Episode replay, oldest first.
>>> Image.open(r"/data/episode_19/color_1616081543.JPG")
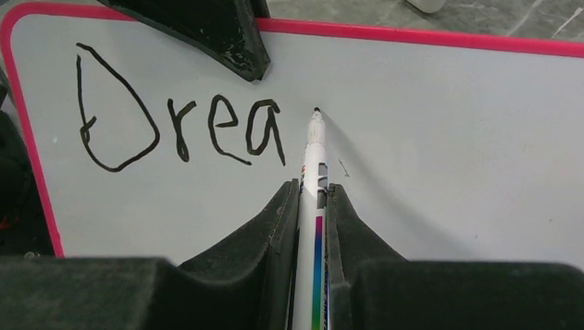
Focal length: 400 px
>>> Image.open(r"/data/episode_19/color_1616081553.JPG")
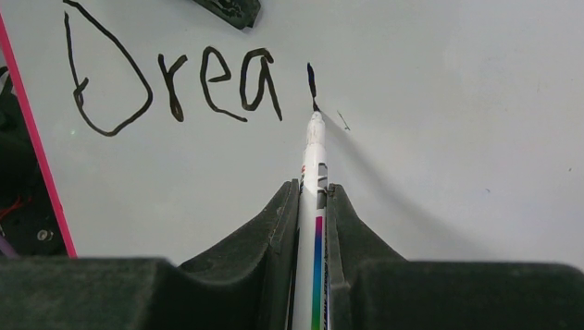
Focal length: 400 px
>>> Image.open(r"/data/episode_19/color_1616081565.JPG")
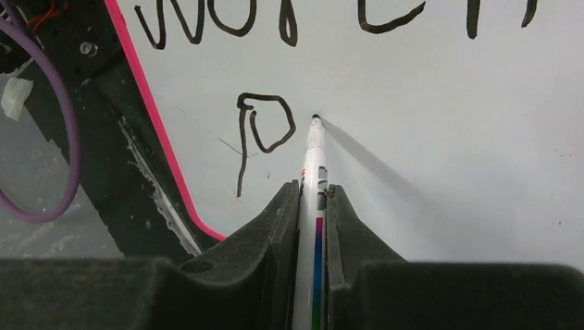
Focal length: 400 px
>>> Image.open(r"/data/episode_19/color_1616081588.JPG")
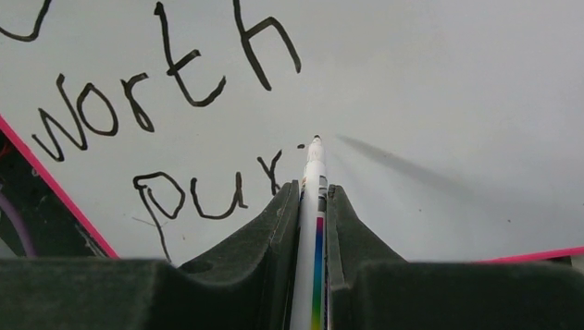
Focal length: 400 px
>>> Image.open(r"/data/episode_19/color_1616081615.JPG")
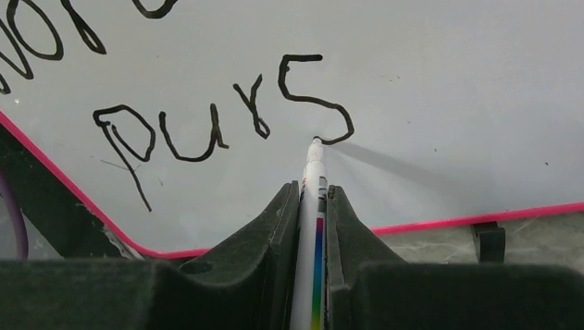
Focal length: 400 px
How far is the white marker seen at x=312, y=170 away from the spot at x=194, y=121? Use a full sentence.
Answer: The distance of the white marker seen at x=312, y=170 from the spot at x=194, y=121 is about 8.0 centimeters.
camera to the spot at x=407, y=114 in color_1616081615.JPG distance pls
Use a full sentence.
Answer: The spot at x=407, y=114 in color_1616081615.JPG lies at roughly 18.0 centimeters from the camera.
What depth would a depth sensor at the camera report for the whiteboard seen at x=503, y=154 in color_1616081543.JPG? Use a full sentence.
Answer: The whiteboard seen at x=503, y=154 in color_1616081543.JPG appears at a camera distance of 17.9 centimeters.
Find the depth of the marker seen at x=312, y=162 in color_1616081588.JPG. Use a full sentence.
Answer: Looking through the camera, the marker seen at x=312, y=162 in color_1616081588.JPG is about 16.2 centimeters away.
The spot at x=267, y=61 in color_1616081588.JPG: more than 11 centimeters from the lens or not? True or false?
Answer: True.
